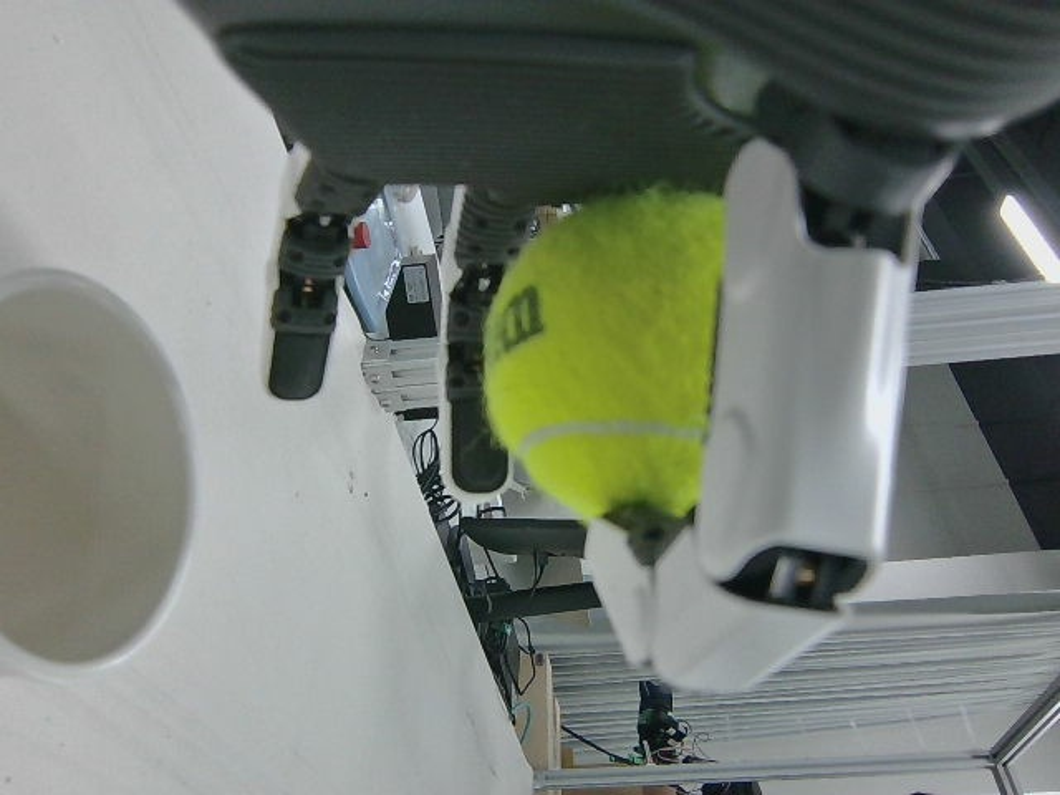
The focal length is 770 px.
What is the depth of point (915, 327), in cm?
61.2
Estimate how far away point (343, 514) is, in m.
0.594
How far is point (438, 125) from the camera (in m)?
0.096
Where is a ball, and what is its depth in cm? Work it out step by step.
Position in the image: (613, 348)
Endpoints: (584, 523), (612, 197)
Apparent size = √((612 - 584)² + (523 - 197)²) = 327 px
Physical size ≈ 5.0 cm
Depth = focal length · physical size / apparent size = 770 · 5.0 / 327 = 11.8 cm
